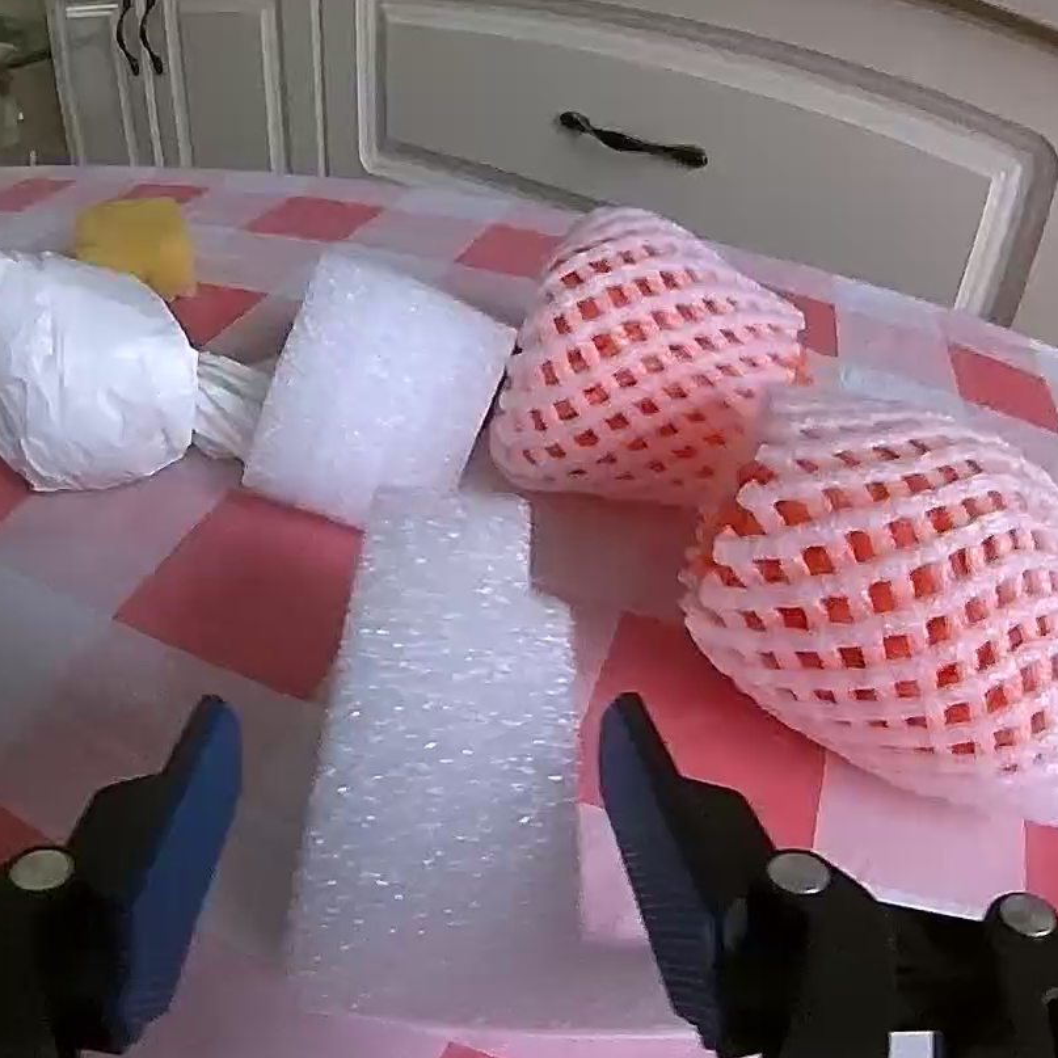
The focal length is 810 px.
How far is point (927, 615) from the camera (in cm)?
11.5
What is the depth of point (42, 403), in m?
0.20
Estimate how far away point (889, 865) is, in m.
0.14
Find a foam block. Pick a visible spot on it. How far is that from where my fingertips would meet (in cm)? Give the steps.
Where the fingertips would meet: pixel (426, 741), depth ≈ 12.9 cm
Foam block: pixel (386, 376), depth ≈ 19.2 cm
Ahead = object depth − fingertip depth = 19.2 − 12.9 = 6.3 cm
Right of the fingertips ≈ -0.9 cm
Down from the fingertips ≈ -7.0 cm
Straight-line distance = √(ahead² + right² + down²) = √(6.3² + (-0.9)² + (-7.0)²) = 9.5 cm
